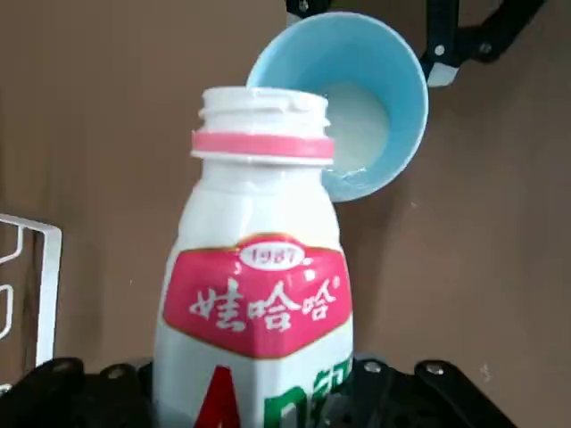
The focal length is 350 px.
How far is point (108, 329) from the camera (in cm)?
27.5
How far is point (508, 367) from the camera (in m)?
0.22
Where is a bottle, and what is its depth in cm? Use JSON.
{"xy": [260, 295], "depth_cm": 7.7}
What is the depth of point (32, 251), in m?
0.28
